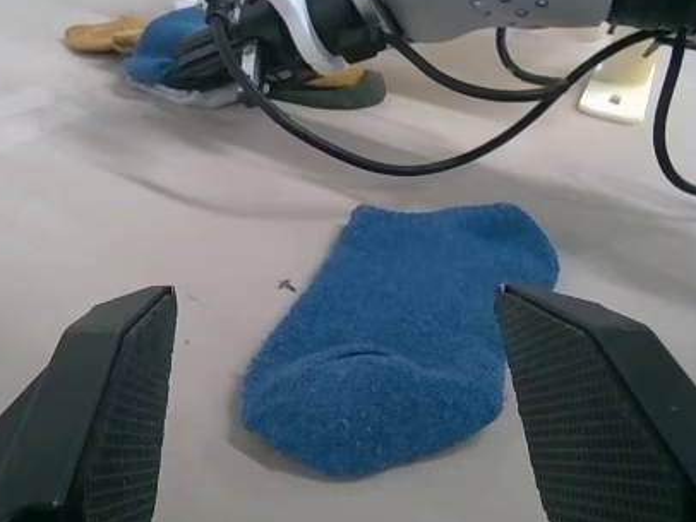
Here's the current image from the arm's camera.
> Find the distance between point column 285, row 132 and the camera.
about 39.2 cm
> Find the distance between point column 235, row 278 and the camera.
about 27.2 cm
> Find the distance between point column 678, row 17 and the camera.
about 29.8 cm
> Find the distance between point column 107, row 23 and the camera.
about 47.9 cm
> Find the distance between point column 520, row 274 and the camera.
about 29.3 cm
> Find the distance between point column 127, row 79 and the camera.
about 42.8 cm
